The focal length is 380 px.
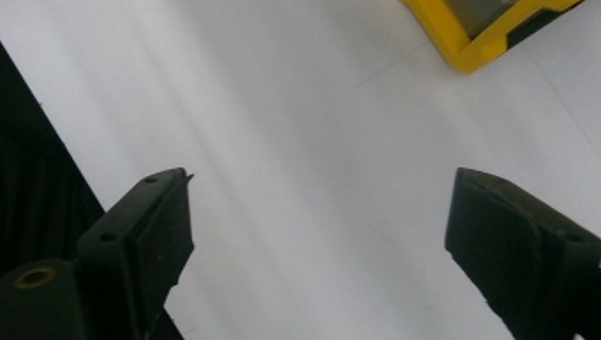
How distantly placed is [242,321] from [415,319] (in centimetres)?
13.3

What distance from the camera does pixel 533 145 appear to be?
302 millimetres

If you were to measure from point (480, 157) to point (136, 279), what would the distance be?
28.9 cm

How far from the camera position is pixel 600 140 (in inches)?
11.93

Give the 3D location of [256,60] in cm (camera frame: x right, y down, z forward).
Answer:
(-3.5, -8.5, 30.2)

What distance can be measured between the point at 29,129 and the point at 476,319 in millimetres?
432

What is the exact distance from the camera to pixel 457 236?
100 mm

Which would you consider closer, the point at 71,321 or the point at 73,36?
the point at 71,321

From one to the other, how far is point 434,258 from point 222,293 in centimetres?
16.5

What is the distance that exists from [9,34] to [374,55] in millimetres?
289

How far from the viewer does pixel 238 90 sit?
0.985 feet

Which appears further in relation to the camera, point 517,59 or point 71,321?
point 517,59

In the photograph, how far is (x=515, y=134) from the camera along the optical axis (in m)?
0.302

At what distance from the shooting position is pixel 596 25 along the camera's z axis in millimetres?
309

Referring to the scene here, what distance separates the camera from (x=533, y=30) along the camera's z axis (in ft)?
0.795

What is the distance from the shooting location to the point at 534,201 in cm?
8.3

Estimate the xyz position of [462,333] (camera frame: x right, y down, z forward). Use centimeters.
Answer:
(12.4, 12.6, 29.2)

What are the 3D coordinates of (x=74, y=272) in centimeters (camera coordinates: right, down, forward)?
(-3.9, 1.8, 6.4)

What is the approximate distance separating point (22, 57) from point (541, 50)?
409 mm

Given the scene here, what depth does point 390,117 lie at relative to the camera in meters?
0.301
